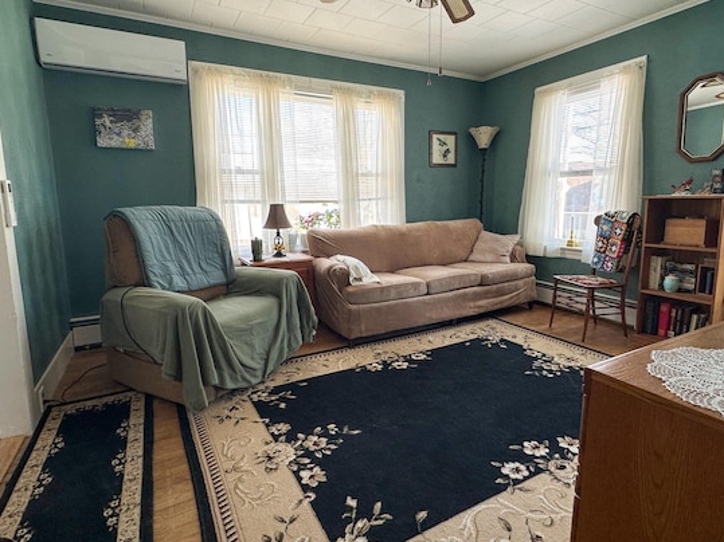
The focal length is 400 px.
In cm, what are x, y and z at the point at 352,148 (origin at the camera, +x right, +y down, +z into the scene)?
(-9, -126, 400)

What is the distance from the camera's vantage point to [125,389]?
7.97 ft

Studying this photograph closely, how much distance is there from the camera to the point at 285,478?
5.46 ft

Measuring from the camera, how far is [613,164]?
11.3 feet

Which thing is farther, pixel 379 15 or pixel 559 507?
pixel 379 15

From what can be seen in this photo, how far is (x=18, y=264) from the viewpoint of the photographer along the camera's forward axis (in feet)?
6.66

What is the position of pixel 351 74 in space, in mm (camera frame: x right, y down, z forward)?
(-108, -1998, 3947)

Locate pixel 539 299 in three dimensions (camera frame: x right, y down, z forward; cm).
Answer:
(194, 31, 433)

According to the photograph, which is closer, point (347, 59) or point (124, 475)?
point (124, 475)

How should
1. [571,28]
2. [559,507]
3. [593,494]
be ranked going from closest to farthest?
[593,494]
[559,507]
[571,28]

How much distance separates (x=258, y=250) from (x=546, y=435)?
8.18 ft

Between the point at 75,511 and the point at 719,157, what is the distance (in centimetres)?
428

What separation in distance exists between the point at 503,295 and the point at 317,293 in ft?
5.85

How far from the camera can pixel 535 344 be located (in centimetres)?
310

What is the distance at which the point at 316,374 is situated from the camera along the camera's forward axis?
2617mm

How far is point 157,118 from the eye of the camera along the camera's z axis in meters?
3.23

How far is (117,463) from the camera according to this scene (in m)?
1.75

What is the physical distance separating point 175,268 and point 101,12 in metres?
2.12

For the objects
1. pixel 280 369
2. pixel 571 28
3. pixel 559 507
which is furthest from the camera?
pixel 571 28

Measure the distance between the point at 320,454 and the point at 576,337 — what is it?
2448 mm

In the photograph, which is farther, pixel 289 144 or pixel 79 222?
pixel 289 144

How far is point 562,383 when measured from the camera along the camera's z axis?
8.07 feet

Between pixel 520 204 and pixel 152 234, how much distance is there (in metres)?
3.69
